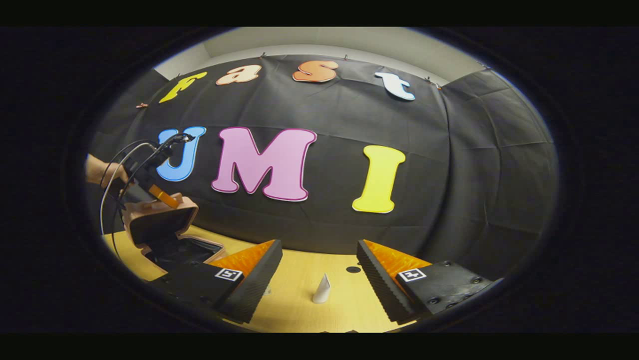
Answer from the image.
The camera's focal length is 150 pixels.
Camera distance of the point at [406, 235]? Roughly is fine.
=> 56 centimetres
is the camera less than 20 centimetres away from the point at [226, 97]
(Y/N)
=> N
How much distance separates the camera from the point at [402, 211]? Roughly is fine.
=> 53 centimetres
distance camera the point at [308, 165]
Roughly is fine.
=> 47 centimetres
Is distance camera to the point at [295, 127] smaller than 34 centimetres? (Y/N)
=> N
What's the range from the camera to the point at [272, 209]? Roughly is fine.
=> 51 centimetres
